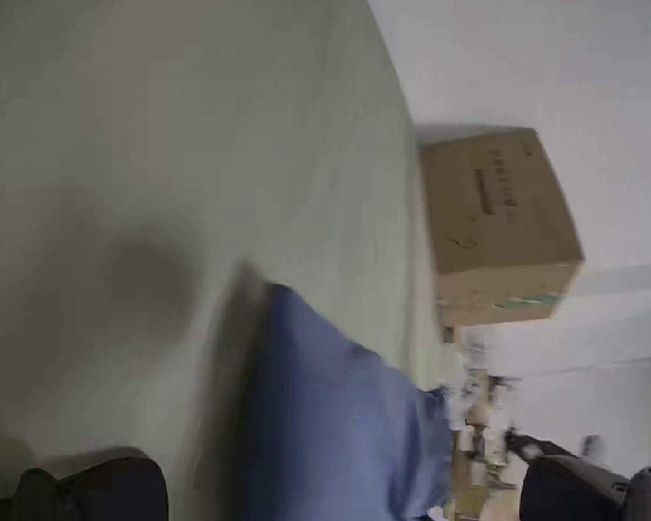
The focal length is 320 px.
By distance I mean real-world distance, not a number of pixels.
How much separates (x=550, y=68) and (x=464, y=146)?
467 millimetres

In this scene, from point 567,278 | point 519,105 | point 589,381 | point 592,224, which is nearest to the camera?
point 567,278

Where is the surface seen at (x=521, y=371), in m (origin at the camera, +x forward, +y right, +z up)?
(2.634, 1.978, -1.054)

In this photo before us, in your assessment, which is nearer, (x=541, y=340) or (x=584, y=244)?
(x=584, y=244)

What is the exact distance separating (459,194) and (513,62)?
20.23 inches

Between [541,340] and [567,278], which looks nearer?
[567,278]

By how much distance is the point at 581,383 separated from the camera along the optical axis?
7.665 feet

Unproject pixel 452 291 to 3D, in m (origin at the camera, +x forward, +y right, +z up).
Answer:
(0.991, 0.421, -0.093)

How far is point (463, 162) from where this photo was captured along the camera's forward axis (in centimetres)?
108.9

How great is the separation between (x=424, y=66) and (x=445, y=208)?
1.625 ft

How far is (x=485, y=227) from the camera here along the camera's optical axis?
0.926 meters

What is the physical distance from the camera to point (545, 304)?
999 mm

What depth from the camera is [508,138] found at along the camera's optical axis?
3.500ft

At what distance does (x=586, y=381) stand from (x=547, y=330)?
90.9 centimetres

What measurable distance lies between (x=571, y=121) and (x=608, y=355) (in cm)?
269.3

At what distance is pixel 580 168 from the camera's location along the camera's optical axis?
1101mm

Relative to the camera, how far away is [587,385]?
2.289 metres

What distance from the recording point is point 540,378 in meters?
2.567

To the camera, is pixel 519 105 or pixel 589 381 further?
pixel 589 381

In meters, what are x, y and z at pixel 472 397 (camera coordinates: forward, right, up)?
(0.855, 0.462, -0.419)

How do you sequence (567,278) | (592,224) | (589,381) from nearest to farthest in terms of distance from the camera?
(567,278)
(592,224)
(589,381)

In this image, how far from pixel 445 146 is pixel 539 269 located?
2.021 ft

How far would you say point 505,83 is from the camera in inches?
35.09
